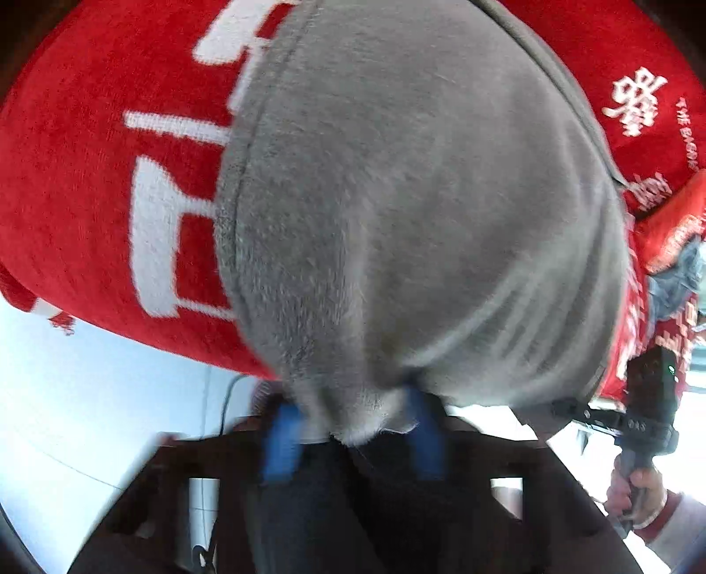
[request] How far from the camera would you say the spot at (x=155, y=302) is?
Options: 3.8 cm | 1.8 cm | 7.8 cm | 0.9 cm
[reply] 7.8 cm
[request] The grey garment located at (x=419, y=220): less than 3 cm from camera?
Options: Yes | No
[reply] No
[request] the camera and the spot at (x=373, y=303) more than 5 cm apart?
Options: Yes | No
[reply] Yes
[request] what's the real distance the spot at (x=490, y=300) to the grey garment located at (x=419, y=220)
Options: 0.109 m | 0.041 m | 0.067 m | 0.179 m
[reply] 0.041 m
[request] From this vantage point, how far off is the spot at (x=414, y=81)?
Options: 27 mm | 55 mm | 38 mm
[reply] 55 mm
